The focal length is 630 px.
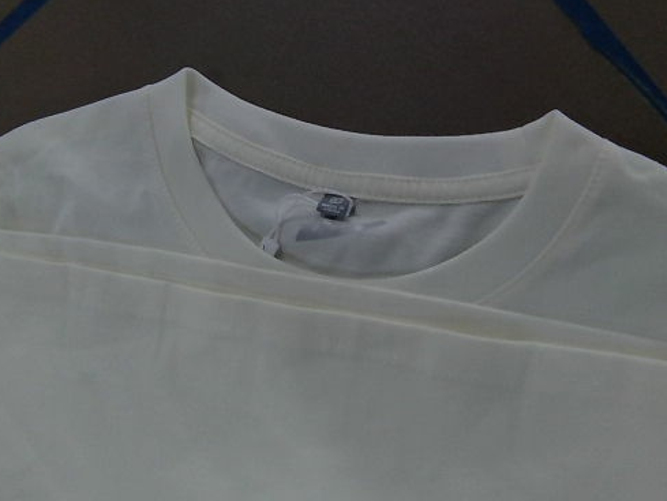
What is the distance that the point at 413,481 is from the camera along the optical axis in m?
0.266

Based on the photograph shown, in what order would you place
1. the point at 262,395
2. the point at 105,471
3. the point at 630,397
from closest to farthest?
the point at 630,397 < the point at 262,395 < the point at 105,471

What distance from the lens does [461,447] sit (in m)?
0.262

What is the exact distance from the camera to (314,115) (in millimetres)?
283

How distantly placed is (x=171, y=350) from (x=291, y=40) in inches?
6.02

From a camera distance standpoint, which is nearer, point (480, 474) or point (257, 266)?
point (480, 474)

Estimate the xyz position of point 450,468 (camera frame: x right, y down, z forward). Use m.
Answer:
(0.048, 0.090, 0.263)

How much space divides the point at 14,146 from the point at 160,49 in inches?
3.33

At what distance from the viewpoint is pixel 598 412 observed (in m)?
0.249

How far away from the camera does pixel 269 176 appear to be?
0.284 m

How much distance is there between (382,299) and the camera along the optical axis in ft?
0.882

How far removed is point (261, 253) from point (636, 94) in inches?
6.65

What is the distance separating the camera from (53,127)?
0.297m

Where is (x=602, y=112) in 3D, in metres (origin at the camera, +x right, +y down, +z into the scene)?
(0.108, -0.056, 0.253)

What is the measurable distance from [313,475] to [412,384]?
0.060m

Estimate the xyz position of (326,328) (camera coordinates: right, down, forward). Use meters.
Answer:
(-0.003, 0.034, 0.275)

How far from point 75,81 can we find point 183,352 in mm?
145

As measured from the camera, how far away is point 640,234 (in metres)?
0.246

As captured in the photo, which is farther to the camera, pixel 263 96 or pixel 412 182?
pixel 263 96

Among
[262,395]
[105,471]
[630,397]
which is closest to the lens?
[630,397]

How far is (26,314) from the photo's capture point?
313 millimetres

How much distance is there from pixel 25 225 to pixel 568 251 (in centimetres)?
25.2

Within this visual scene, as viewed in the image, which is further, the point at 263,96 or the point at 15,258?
the point at 15,258
